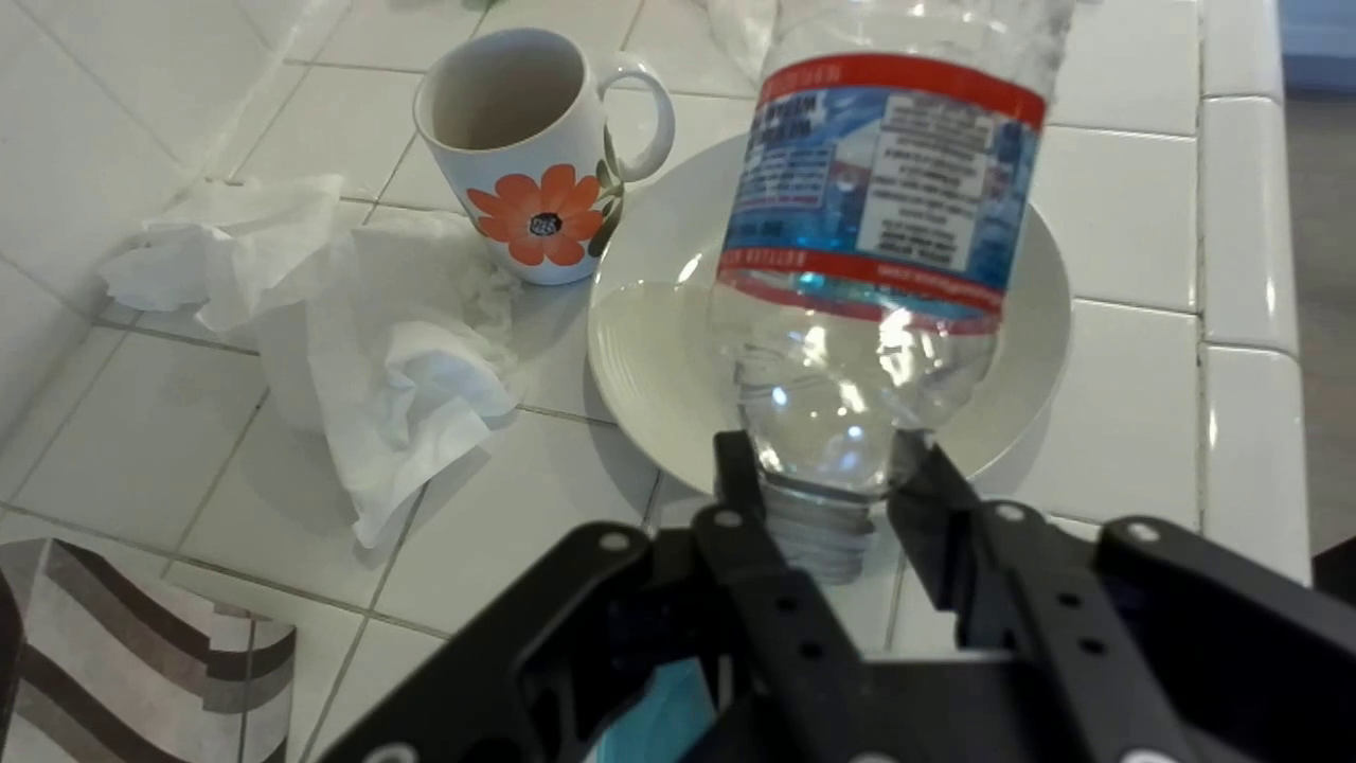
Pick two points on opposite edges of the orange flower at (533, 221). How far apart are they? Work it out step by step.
Real size ≈ 5.4 cm
Endpoints: (483, 232), (590, 209)
Size in the image = √((590 - 483)² + (232 - 209)²) = 109 px
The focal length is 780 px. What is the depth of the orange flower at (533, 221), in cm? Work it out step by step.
Depth = focal length · real size / size in the image = 780 · 5.4 / 109 = 38.6 cm
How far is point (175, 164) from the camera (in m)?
0.487
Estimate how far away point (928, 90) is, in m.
0.133
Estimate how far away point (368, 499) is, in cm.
34.9
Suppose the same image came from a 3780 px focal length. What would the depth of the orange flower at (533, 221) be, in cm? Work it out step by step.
Depth = focal length · real size / size in the image = 3780 · 5.4 / 109 = 187.3 cm
